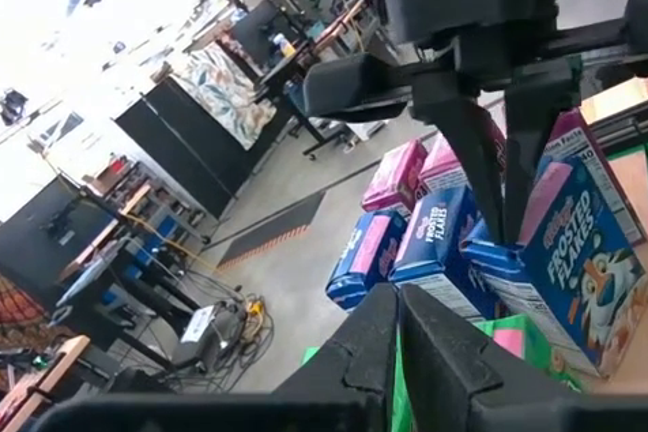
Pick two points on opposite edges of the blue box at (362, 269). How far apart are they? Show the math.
Physical span ≈ 7.8 cm
Endpoints: (343, 308), (391, 212)
Span in the image = √((391 - 343)² + (308 - 212)²) = 107 px
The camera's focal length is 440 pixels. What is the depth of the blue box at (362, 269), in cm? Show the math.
Depth = focal length · physical span / span in the image = 440 · 7.8 / 107 = 32.1 cm
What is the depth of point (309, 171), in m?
4.46
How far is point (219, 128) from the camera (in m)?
5.52
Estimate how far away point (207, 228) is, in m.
5.33
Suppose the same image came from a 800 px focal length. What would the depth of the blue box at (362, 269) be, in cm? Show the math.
Depth = focal length · physical span / span in the image = 800 · 7.8 / 107 = 58.3 cm
